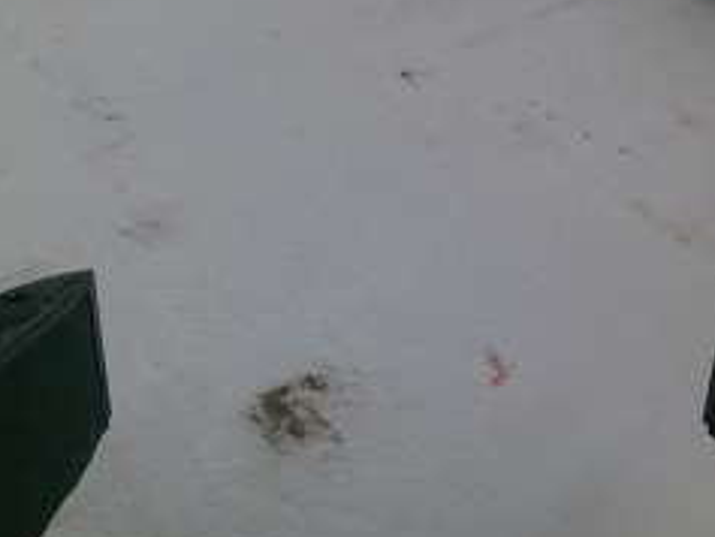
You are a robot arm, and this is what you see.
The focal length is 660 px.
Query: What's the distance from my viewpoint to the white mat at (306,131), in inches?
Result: 9.2 inches
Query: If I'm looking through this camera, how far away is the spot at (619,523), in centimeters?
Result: 15.4 centimeters
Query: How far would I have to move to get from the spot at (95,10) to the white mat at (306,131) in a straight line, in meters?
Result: 0.115 meters
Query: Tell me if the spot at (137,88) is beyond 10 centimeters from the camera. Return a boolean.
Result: true
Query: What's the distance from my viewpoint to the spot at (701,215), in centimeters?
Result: 23.1 centimeters
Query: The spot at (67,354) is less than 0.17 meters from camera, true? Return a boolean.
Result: true
